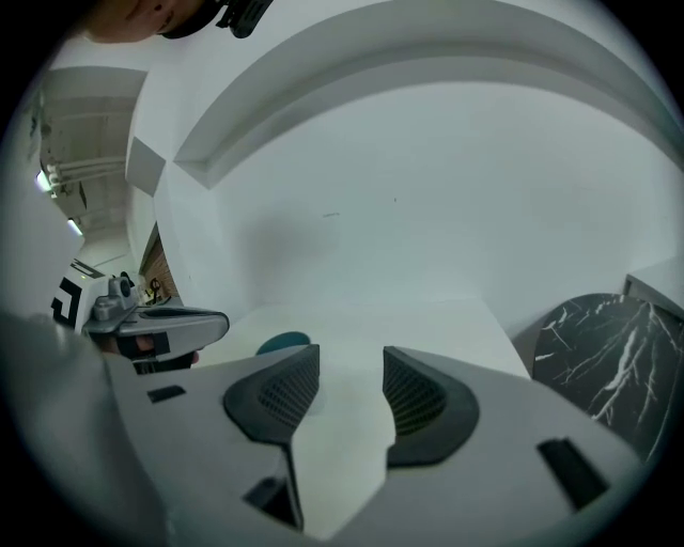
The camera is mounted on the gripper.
1. Distance, point (462,281) to point (208,350)?
Options: 76.1 cm | 167.4 cm
76.1 cm
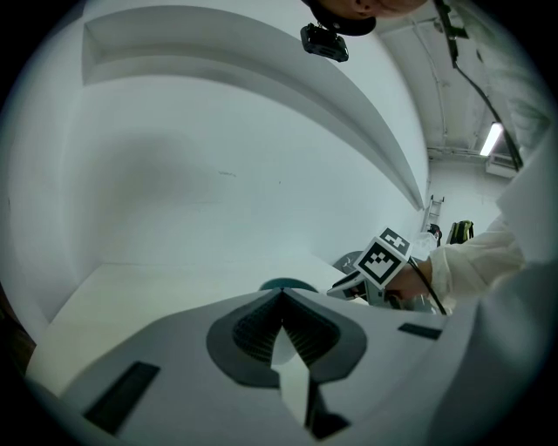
2. Distance, point (262,158) to point (178,222)?
Options: 14.0 cm | 30.5 cm
30.5 cm
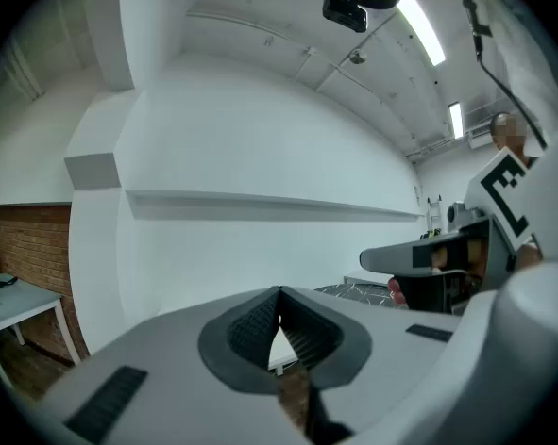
3. Distance, point (330,223) to point (223,120)?
Options: 124.1 cm | 13.6 cm | 59.4 cm | 28.4 cm
124.1 cm
